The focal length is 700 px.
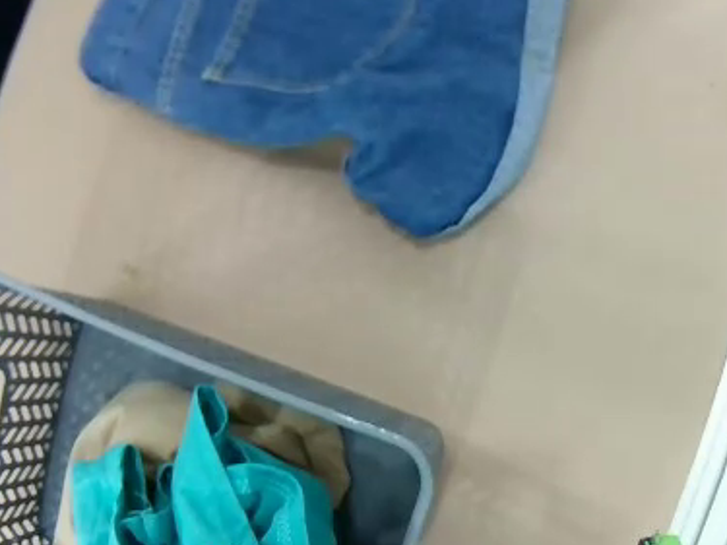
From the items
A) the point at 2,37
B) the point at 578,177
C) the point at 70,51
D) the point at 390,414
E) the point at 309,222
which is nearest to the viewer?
the point at 390,414

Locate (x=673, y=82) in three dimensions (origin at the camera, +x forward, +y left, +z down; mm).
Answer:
(418, -199, -127)

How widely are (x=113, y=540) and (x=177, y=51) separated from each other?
0.324m

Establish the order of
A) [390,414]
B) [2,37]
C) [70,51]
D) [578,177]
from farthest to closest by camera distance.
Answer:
[2,37], [70,51], [578,177], [390,414]

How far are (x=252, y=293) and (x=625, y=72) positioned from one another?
0.944 feet

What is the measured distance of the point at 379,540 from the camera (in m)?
0.436

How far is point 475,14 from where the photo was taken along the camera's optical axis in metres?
0.417

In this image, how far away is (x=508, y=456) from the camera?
0.425 metres

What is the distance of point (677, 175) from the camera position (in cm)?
41.3

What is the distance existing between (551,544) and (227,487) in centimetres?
21.8

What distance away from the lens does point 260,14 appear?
0.457 meters

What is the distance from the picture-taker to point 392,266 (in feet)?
1.483

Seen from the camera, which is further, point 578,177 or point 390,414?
point 578,177

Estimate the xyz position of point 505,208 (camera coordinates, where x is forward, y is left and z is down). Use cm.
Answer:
(43.8, -8.9, -4.1)

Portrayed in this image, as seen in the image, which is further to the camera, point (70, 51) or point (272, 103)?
point (70, 51)

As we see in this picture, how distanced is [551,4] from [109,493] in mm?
385

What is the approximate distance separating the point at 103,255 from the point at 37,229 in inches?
2.80

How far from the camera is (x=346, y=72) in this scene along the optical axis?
424mm

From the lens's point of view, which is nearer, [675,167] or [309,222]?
[675,167]

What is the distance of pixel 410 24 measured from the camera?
428mm

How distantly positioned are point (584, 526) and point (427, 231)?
0.211 m

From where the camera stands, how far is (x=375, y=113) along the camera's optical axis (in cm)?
39.0

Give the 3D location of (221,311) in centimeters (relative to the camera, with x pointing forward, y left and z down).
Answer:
(47.8, 9.8, 2.6)
